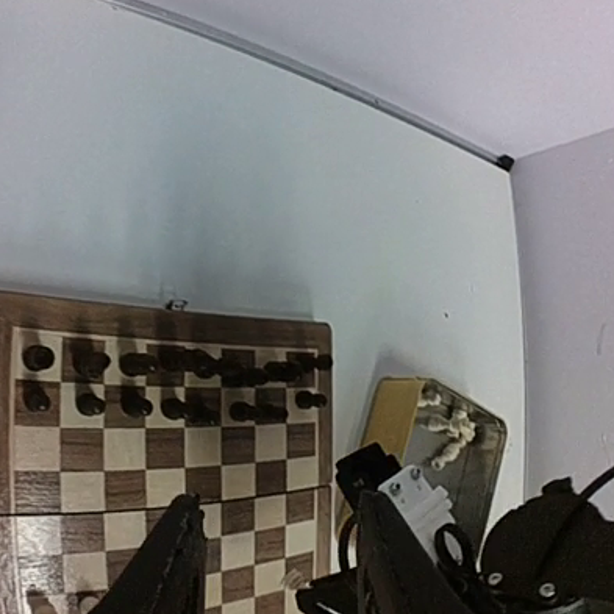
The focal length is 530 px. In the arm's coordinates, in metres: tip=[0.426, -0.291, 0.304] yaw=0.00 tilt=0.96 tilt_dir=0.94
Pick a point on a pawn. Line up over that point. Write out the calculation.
Pawn: at (308, 400)
Spot straight below the gripper: (11, 418)
Error right in the picture ≈ 0.230 m
Error up in the picture ≈ 0.018 m
Picture right, in the arm's axes = (cos(yaw), sin(yaw)) = (cos(0.00), sin(0.00)) = (1.000, 0.000)
Picture up, in the arm's axes = (-sin(yaw), cos(yaw)) = (0.000, 1.000)
Move = error right × picture right + error up × picture up = 0.230 × (1.000, 0.000) + 0.018 × (0.000, 1.000) = (0.230, 0.018) m
Goal = tip + move = (0.426, -0.291) + (0.230, 0.018) = (0.656, -0.273) m
Distance to move = √(0.230² + 0.018²) = 0.231 m
Already lined up (within 0.02 m)? 0.231 ≥ 0.02, so no
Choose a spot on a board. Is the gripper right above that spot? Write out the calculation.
Board: at (75, 486)
Spot straight below the gripper: (11, 418)
Error right in the picture ≈ 0.045 m
Error up in the picture ≈ -0.044 m
Picture right, in the arm's axes = (cos(yaw), sin(yaw)) = (cos(0.00), sin(0.00)) = (1.000, 0.000)
Picture up, in the arm's axes = (-sin(yaw), cos(yaw)) = (0.000, 1.000)
Move = error right × picture right + error up × picture up = 0.045 × (1.000, 0.000) + (-0.044) × (0.000, 1.000) = (0.045, -0.044) m
Goal = tip + move = (0.426, -0.291) + (0.045, -0.044) = (0.471, -0.335) m
Distance to move = √(0.045² + (-0.044)²) = 0.063 m
Lined up (within 0.02 m)? 0.063 ≥ 0.02, so no
